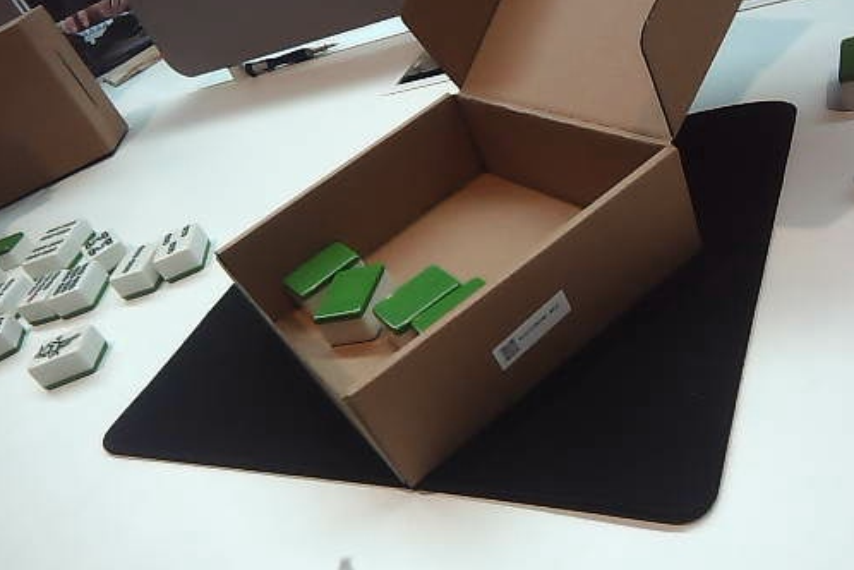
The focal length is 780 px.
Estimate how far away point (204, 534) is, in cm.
37.9
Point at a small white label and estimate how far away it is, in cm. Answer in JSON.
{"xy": [532, 330], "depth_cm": 34.1}
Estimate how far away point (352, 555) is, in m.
0.331
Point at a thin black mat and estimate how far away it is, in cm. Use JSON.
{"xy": [635, 397], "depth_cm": 33.0}
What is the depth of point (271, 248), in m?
0.475
